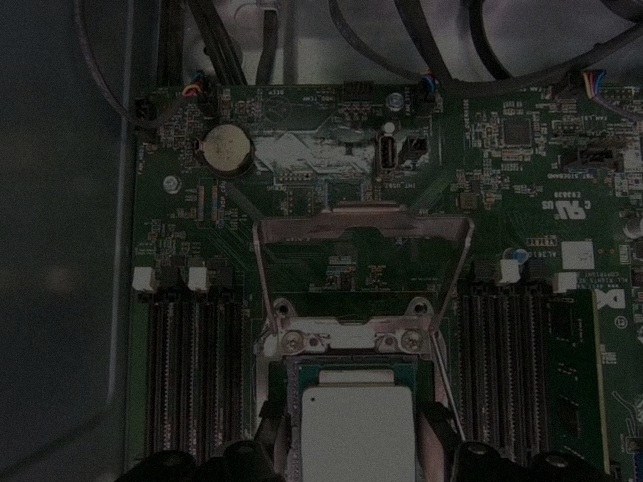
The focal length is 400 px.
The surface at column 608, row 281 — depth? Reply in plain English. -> I'd say 16.2 centimetres.
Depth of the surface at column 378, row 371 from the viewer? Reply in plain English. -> Maybe 15.2 centimetres.
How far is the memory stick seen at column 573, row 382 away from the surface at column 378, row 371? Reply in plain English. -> I get 6.8 centimetres.
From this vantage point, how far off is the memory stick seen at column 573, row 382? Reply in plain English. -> Looks like 13.8 centimetres.
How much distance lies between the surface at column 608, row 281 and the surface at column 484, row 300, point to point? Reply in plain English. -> About 5.4 centimetres apart.
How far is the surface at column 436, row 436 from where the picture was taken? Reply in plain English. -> Roughly 11.5 centimetres.
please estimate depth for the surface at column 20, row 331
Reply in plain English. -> Somewhere near 10.7 centimetres.
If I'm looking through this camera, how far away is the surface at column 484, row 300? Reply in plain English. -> 15.8 centimetres or so.
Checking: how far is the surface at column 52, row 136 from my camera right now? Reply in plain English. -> Depth: 12.0 centimetres.
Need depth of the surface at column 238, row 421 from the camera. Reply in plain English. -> Roughly 15.6 centimetres.
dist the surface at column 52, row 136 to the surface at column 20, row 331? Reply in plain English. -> It comes to 5.9 centimetres.
